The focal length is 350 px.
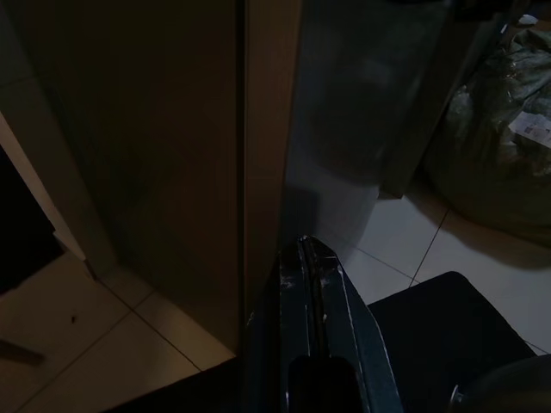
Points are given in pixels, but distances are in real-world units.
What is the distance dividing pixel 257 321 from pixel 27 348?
1058mm

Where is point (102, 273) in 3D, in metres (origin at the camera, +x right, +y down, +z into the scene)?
(-0.502, 0.191, 0.983)

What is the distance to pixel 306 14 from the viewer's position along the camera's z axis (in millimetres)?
287

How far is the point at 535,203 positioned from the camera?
1054 mm

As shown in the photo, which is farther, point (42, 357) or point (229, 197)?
point (42, 357)

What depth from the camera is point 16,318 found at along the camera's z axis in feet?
2.98

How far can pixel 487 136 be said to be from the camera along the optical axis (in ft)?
3.50

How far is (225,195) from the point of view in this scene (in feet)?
1.61

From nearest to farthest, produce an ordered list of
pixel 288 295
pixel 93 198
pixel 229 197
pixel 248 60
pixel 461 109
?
pixel 288 295
pixel 248 60
pixel 229 197
pixel 93 198
pixel 461 109

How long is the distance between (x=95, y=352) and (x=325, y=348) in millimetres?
989

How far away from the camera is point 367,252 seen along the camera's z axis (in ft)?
3.73

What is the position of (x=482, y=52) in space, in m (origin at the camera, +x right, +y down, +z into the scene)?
(0.633, -0.480, 1.086)

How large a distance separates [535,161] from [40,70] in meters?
1.22

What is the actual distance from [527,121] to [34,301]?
1451 millimetres

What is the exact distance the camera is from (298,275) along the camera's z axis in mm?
84

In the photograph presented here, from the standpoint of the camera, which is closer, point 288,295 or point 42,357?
point 288,295

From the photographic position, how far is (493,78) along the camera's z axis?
1.06m

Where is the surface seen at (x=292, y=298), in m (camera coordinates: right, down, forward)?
(0.003, 0.021, 0.078)

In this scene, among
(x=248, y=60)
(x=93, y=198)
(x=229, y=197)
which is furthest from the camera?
(x=93, y=198)

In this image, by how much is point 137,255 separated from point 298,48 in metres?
0.75

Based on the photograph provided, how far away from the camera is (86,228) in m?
0.88

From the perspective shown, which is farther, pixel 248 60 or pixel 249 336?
pixel 248 60

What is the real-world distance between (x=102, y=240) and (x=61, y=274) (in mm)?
193
